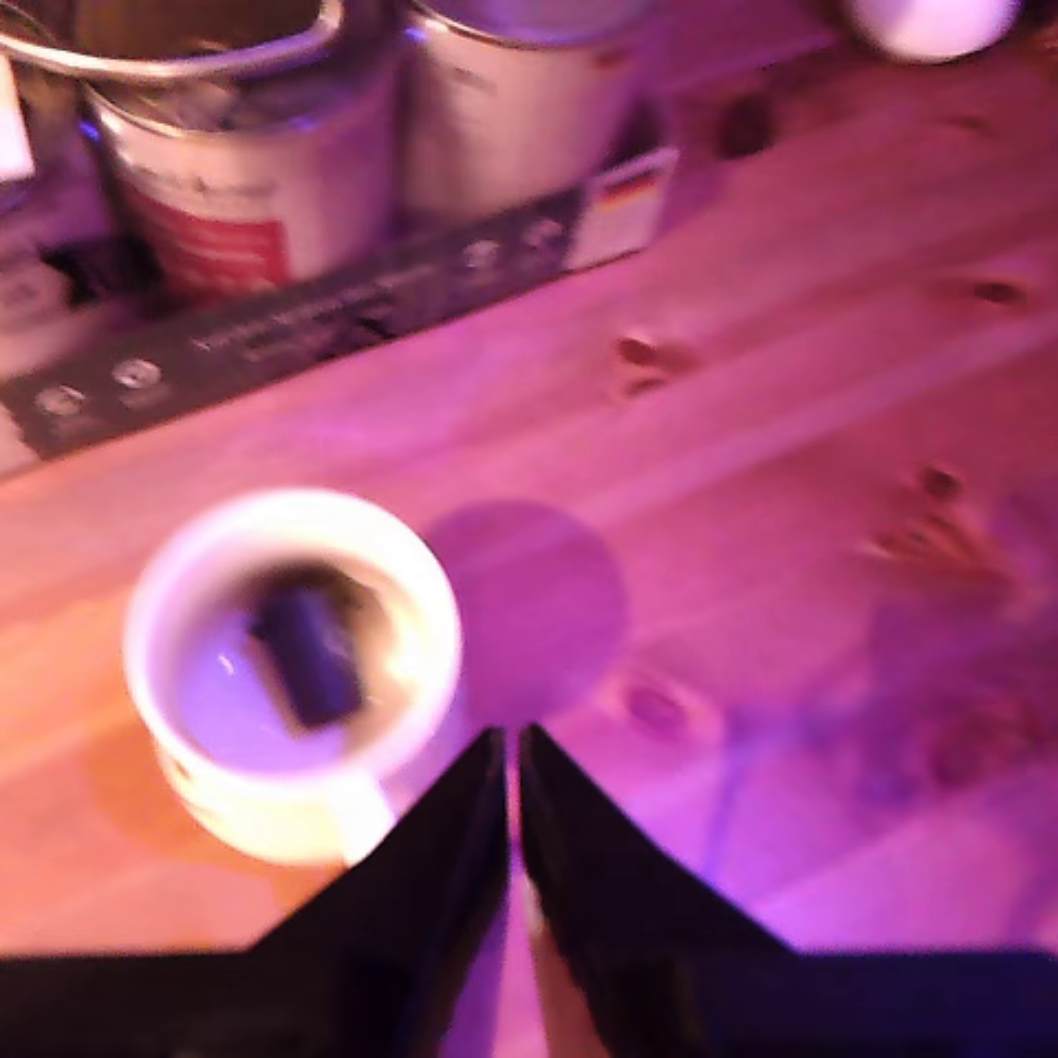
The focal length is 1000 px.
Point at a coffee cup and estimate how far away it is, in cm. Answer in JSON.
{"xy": [289, 792], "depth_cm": 23.3}
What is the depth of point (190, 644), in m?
0.274
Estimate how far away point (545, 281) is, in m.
0.416
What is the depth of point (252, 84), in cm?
28.9
